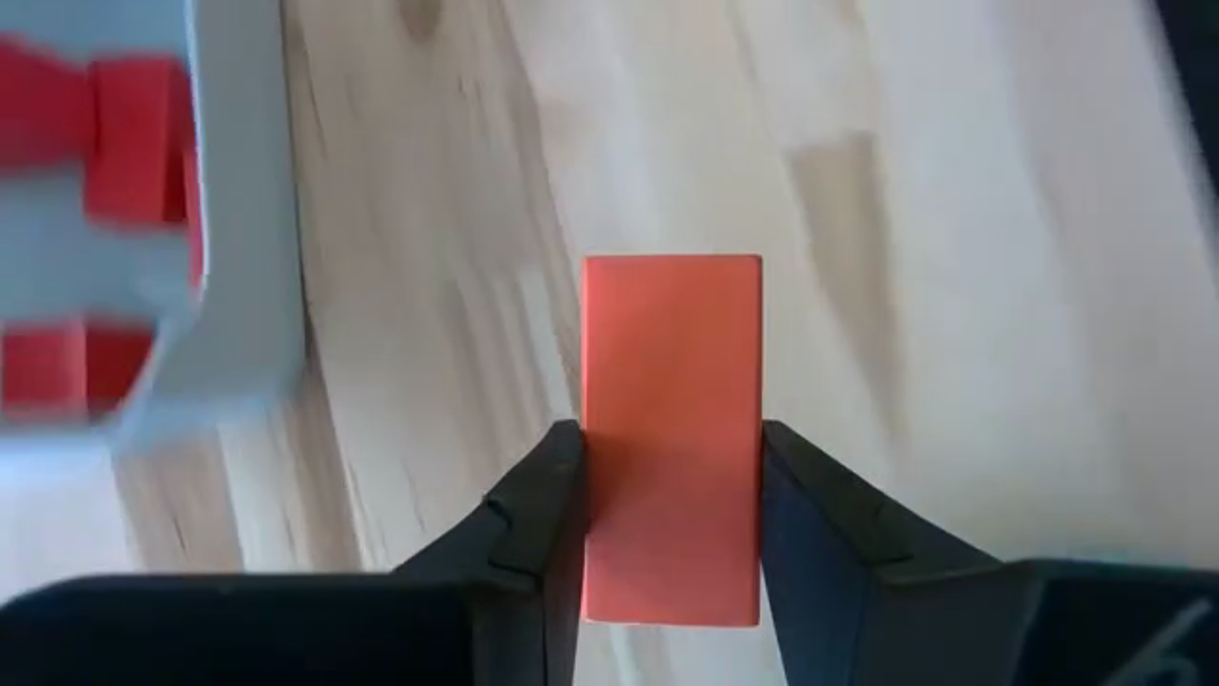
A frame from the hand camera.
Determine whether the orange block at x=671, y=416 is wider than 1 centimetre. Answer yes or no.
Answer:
yes
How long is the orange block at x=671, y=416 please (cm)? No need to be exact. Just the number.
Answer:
6
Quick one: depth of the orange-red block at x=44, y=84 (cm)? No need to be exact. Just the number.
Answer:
21
